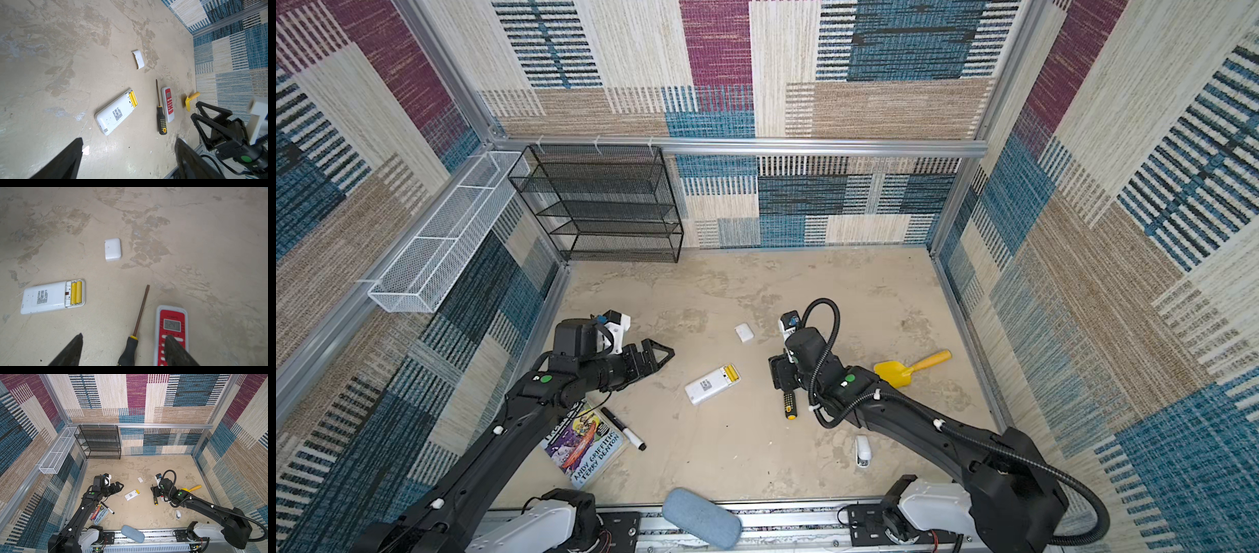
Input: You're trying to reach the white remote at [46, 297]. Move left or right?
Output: Left
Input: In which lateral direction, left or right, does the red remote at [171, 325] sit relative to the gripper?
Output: Right
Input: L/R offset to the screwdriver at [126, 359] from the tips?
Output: Right 0.6 cm
